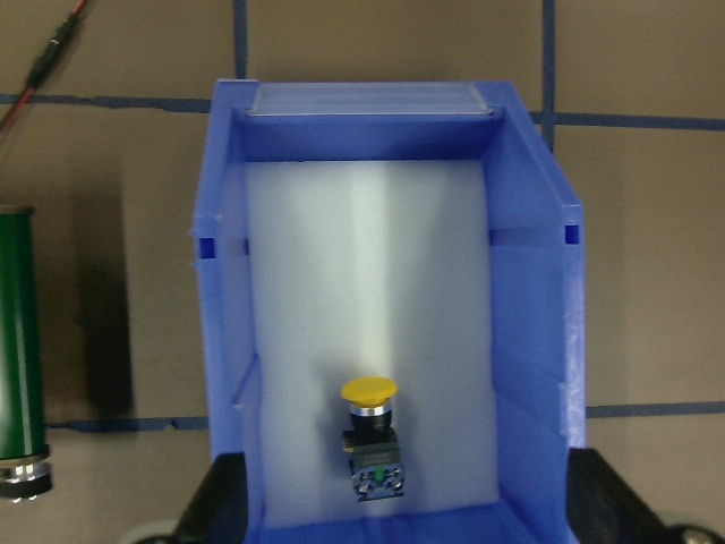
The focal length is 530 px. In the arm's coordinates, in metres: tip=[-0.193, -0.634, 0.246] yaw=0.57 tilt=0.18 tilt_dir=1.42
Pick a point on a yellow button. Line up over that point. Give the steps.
Yellow button: pixel (370, 391)
Going straight down, the gripper lands at: (344, 360)
Error right in the picture ≈ 0.015 m
Error up in the picture ≈ -0.018 m
Picture right, in the arm's axes = (cos(yaw), sin(yaw)) = (cos(0.57), sin(0.57)) = (0.842, 0.540)
Picture up, in the arm's axes = (-sin(yaw), cos(yaw)) = (-0.540, 0.842)
Move = error right * picture right + error up * picture up = 0.015 * (0.842, 0.540) + (-0.018) * (-0.540, 0.842) = (0.022, -0.007) m
New position = tip + move = (-0.193, -0.634) + (0.022, -0.007) = (-0.171, -0.641) m
Length of the move = sqrt(0.022^2 + (-0.007)^2) = 0.023 m
Lined up to begin with (within 0.02 m)? 0.023 >= 0.02, so no
